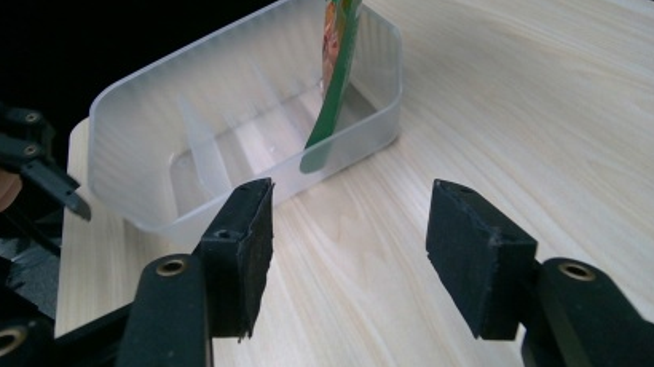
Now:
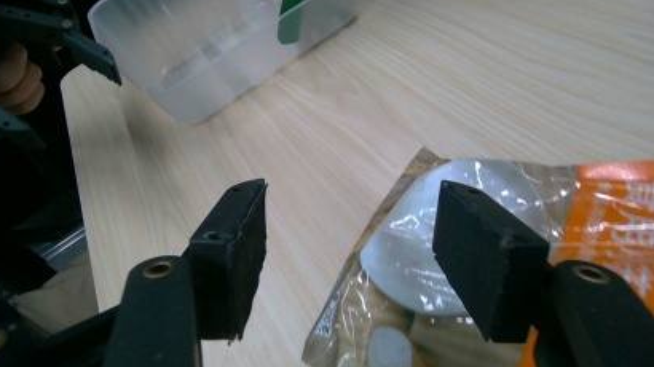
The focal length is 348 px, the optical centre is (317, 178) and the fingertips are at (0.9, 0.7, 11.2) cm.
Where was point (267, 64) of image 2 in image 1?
[286, 188]
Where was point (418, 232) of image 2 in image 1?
out of view
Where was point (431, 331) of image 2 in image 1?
out of view
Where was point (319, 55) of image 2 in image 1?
[348, 183]
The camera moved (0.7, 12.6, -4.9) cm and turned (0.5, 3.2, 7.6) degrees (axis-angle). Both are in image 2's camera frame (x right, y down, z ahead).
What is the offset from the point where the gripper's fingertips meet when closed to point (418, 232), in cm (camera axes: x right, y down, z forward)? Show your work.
Same point in image 1: out of view, so can't triangulate
Estimated depth: about 16.6 cm
Right of the camera = (x - centre x) * depth / focal length = (418 - 317) * 16.6 / 348 = 4.8 cm
Down from the camera = (y - centre y) * depth / focal length = (232 - 178) * 16.6 / 348 = 2.6 cm
From the fingertips = (right, down, depth) - fingertips = (4.8, 2.6, 16.6) - (0.9, 0.7, 11.2) = (3.9, 1.9, 5.4) cm
Is that point where the fingertips would close? no
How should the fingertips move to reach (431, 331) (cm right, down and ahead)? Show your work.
Same point in image 1: out of view, so can't triangulate
Estimated depth: about 14.5 cm
Right of the camera = (x - centre x) * depth / focal length = (431 - 317) * 14.5 / 348 = 4.8 cm
Down from the camera = (y - centre y) * depth / focal length = (331 - 178) * 14.5 / 348 = 6.4 cm
From the fingertips = (right, down, depth) - fingertips = (4.8, 6.4, 14.5) - (0.9, 0.7, 11.2) = (3.9, 5.7, 3.3) cm
Is that point where the fingertips would close? no
